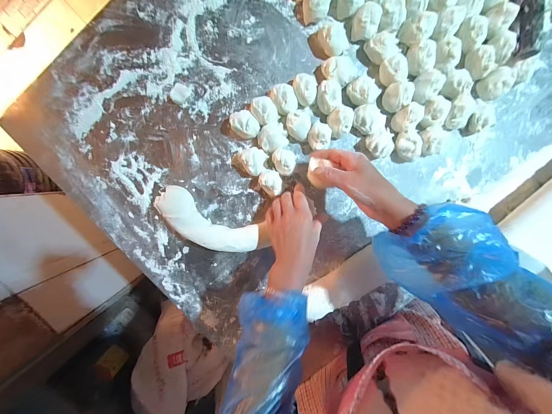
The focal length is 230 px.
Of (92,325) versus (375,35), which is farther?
(92,325)

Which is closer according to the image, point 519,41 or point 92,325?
point 519,41

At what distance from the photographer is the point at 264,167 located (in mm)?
443

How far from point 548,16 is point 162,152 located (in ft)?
2.426

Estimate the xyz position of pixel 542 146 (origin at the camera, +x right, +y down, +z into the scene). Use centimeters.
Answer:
(50.8, -11.5, 44.5)

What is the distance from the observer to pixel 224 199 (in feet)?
1.506

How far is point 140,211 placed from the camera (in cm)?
45.9

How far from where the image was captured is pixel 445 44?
0.394 m

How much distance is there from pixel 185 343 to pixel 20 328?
1.669ft

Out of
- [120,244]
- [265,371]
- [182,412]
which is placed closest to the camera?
[265,371]

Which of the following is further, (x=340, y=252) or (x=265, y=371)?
(x=340, y=252)

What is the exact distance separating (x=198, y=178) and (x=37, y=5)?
1.362m

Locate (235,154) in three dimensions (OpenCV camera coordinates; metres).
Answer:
(-0.077, -0.101, 0.449)

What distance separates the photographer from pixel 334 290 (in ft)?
1.453

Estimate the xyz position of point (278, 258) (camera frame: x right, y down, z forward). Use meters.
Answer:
(0.004, 0.083, 0.382)

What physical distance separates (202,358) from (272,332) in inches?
34.06

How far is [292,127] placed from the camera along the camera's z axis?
0.410 m

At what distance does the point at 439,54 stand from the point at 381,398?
1.713 feet

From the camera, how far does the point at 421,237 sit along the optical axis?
27.9cm

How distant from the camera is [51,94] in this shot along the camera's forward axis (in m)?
0.425

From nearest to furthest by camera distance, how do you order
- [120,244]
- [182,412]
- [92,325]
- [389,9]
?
[389,9], [120,244], [182,412], [92,325]

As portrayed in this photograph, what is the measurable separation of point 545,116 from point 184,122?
67.8 cm

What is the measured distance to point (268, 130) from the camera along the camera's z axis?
41.0cm
